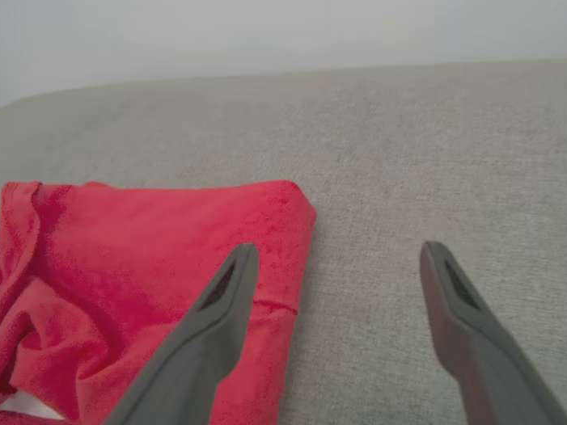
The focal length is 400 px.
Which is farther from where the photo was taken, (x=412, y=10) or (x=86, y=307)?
(x=412, y=10)

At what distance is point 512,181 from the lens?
225mm

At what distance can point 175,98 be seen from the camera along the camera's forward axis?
448 millimetres

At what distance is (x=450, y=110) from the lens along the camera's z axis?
292mm

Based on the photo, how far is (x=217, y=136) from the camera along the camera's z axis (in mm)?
354

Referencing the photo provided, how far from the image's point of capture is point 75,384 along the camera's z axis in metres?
0.18

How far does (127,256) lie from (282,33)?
45.3 centimetres

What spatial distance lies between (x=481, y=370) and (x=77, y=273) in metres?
0.21

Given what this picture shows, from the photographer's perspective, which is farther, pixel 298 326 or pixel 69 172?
pixel 69 172

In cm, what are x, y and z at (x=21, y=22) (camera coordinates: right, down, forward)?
(-45.6, -33.3, 71.6)

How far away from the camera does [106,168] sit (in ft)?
1.23

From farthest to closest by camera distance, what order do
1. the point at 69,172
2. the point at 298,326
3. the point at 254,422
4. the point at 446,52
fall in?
the point at 446,52
the point at 69,172
the point at 298,326
the point at 254,422

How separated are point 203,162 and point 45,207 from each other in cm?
11.6

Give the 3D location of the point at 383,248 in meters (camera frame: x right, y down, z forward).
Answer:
(0.056, 0.020, 0.220)

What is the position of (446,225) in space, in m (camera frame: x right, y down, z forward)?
(0.091, 0.008, 0.217)

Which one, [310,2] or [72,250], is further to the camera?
[310,2]

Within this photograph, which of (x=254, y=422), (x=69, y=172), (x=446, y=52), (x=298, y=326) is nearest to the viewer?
(x=254, y=422)

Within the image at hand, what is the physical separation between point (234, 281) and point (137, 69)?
0.71 meters

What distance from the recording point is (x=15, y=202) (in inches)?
9.73

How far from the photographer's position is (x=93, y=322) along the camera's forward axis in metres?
0.20

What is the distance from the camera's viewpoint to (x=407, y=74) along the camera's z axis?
0.35 metres

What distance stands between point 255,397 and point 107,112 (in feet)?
1.34
